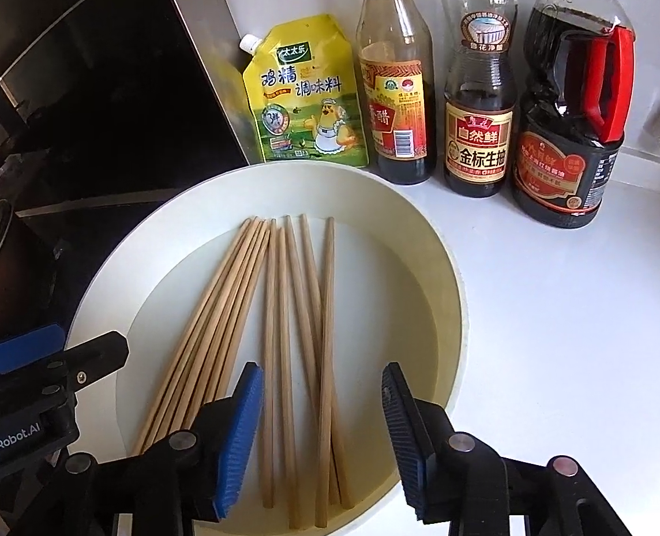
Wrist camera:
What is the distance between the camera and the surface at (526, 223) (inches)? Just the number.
11.8

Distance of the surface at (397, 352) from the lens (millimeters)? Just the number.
227

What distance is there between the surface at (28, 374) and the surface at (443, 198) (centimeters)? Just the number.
35.1

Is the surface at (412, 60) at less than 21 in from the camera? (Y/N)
Y.

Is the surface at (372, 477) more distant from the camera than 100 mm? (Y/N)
Y.

